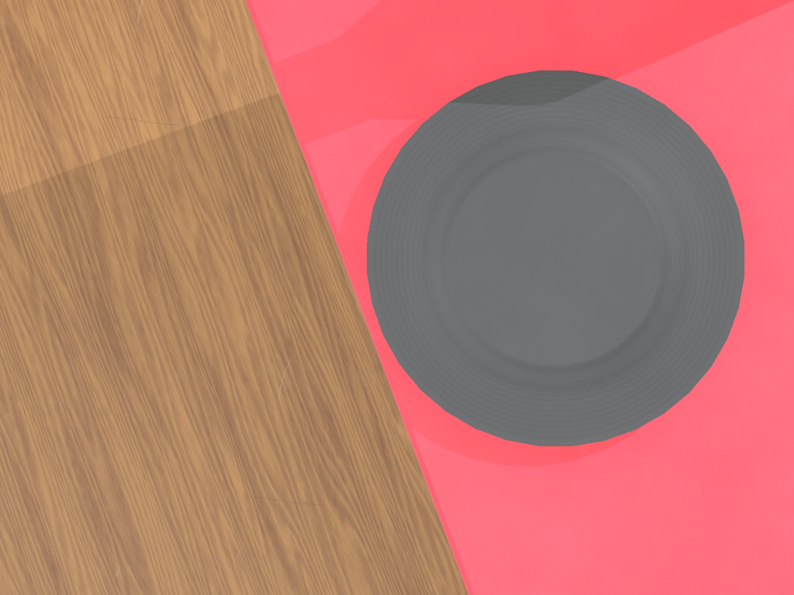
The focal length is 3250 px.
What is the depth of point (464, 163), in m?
1.567
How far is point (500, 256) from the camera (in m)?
1.568
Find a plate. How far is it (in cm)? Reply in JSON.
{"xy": [555, 258], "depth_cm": 156.8}
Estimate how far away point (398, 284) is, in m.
1.558
